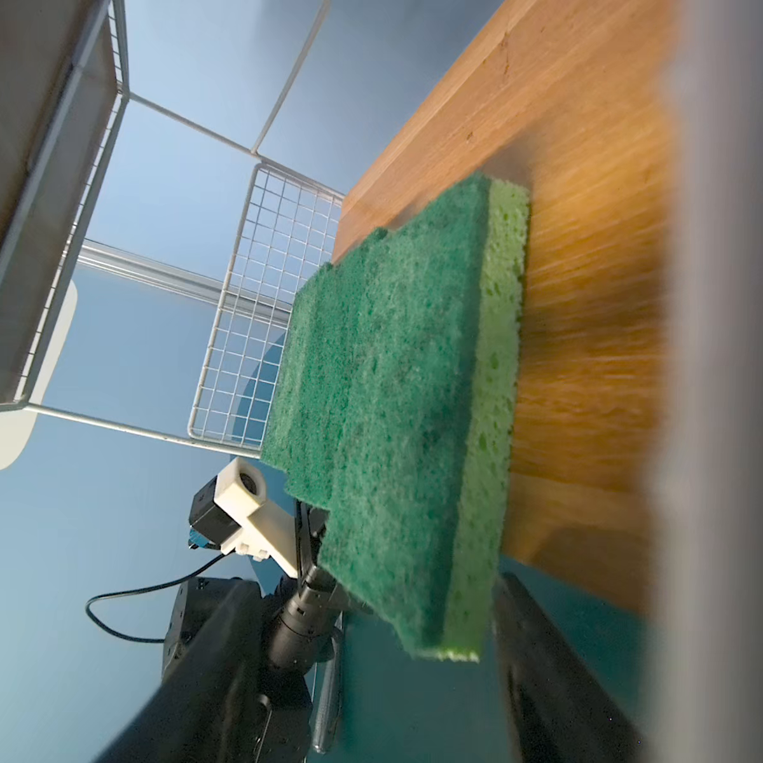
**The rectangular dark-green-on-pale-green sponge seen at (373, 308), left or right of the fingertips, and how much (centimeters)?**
right by 0.3 centimeters

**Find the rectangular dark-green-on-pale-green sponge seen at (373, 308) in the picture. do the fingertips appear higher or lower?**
lower

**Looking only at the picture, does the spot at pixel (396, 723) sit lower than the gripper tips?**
yes

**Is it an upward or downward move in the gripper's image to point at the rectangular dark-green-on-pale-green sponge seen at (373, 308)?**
up

